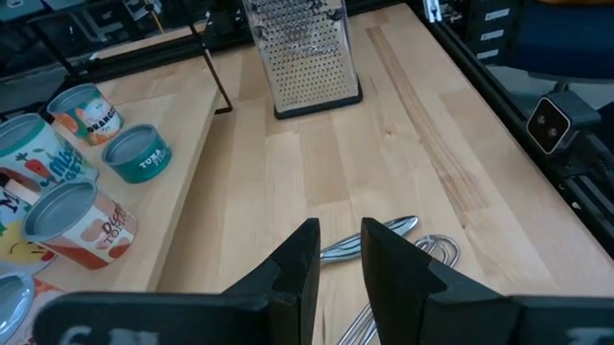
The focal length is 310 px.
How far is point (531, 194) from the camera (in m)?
0.289
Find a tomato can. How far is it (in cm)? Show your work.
Position in the image: (78, 223)
Edges: (66, 257), (98, 189)
Span in pixels = sqrt((98 - 66)^2 + (257 - 189)^2) = 75 px
Actual span ≈ 6.2 cm
Depth = focal length * actual span / span in pixels = 310 * 6.2 / 75 = 25.6 cm
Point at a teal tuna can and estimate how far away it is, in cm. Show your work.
Position in the image: (137, 153)
Edges: (118, 174), (158, 133)
Span in pixels = sqrt((158 - 118)^2 + (174 - 133)^2) = 57 px
Actual span ≈ 6.1 cm
Depth = focal length * actual span / span in pixels = 310 * 6.1 / 57 = 33.2 cm
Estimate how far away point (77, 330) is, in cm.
3.6
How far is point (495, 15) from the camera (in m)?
0.625
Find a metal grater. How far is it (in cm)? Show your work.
Position in the image: (299, 27)
Edges: (262, 60), (347, 40)
Span in pixels = sqrt((347 - 262)^2 + (60 - 40)^2) = 87 px
Actual span ≈ 10.7 cm
Depth = focal length * actual span / span in pixels = 310 * 10.7 / 87 = 38.1 cm
